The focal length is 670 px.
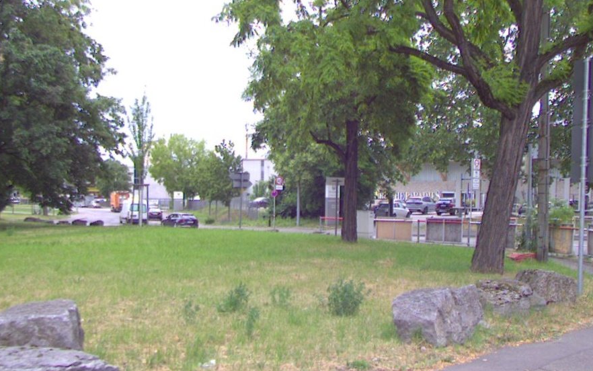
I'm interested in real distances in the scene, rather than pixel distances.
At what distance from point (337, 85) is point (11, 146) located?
69.4 ft

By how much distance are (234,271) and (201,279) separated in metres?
0.86

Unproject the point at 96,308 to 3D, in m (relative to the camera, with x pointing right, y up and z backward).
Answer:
(-2.41, -1.43, -7.87)

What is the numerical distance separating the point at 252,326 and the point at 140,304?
206cm

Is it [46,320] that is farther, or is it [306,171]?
[306,171]

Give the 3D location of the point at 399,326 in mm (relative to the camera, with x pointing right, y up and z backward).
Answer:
(1039, -1374, -6750)

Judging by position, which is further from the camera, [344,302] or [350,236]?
[350,236]

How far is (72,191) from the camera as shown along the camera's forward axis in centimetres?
3746

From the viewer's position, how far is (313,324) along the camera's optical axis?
23.7 feet

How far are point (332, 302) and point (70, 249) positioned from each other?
33.7 ft

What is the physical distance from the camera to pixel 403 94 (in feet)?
67.1

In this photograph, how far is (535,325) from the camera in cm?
816

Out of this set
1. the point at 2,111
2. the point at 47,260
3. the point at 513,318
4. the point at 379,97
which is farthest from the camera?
the point at 2,111

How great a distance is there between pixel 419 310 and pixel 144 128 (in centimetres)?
2751

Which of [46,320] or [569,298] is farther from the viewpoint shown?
[569,298]

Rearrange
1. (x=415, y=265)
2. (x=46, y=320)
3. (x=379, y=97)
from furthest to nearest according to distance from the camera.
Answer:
(x=379, y=97) → (x=415, y=265) → (x=46, y=320)

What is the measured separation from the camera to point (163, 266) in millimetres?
12861

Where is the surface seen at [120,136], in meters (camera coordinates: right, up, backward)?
(-10.38, 2.73, -39.01)

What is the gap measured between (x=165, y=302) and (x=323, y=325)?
2438 millimetres

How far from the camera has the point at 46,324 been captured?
5.17 meters

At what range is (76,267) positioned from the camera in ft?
40.0

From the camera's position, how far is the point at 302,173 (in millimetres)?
48789

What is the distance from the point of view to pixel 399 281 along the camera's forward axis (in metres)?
11.8
